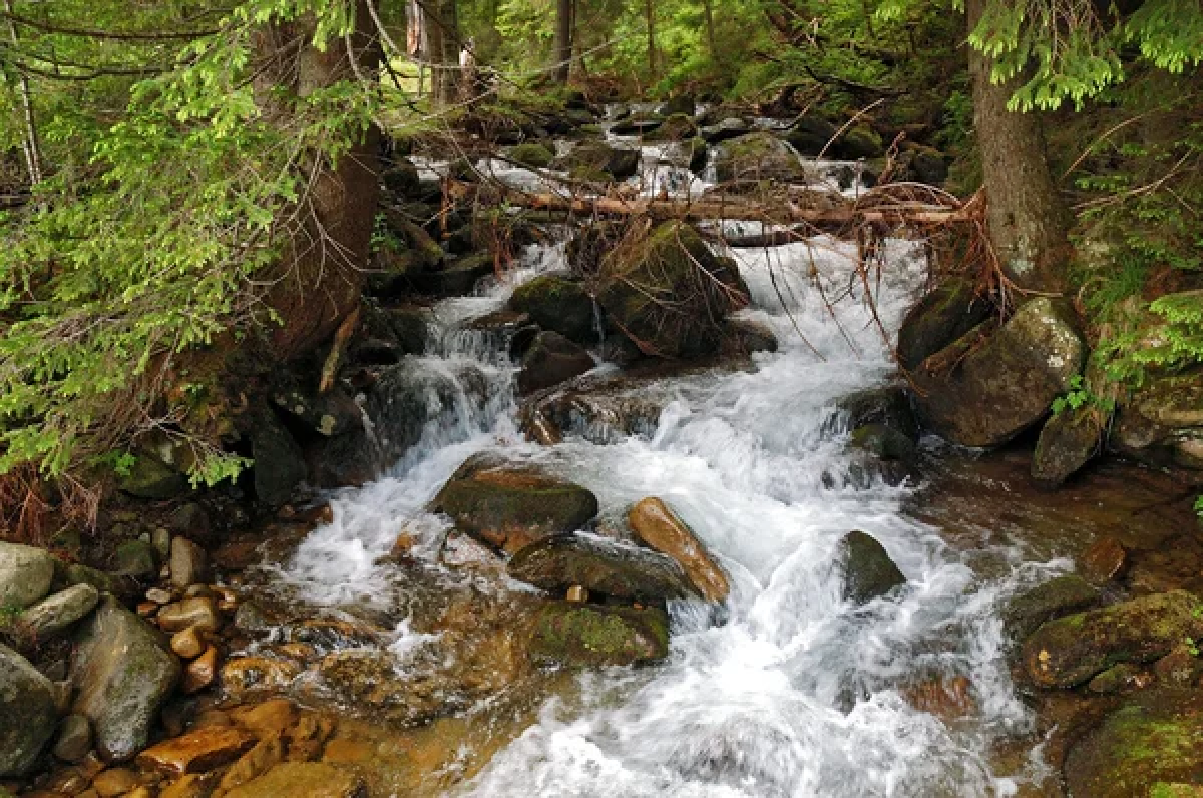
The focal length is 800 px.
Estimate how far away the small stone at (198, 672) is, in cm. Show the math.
Edges: (182, 686), (218, 655)
True size: about 34.2 cm
Size in the image = sqrt((218 - 182)^2 + (686 - 655)^2) = 48 px
Depth = focal length * true size / size in the image = 800 * 34.2 / 48 = 570.0 cm
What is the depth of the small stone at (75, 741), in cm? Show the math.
Edges: (72, 713), (72, 763)
True size: about 31.1 cm
Size in the image = 763 - 713 = 50 px
Depth = focal length * true size / size in the image = 800 * 31.1 / 50 = 497.6 cm
